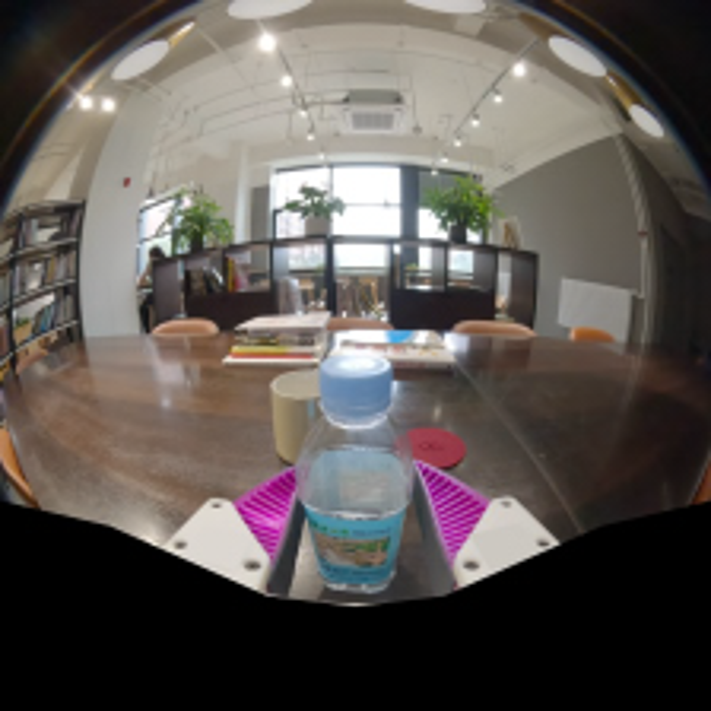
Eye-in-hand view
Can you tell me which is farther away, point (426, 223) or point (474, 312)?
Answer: point (426, 223)
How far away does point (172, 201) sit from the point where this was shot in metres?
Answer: 4.76
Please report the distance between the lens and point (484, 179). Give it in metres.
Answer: 5.19
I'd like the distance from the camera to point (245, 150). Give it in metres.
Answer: 4.66
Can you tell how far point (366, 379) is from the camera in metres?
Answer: 0.11
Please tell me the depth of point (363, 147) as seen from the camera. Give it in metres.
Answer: 4.80
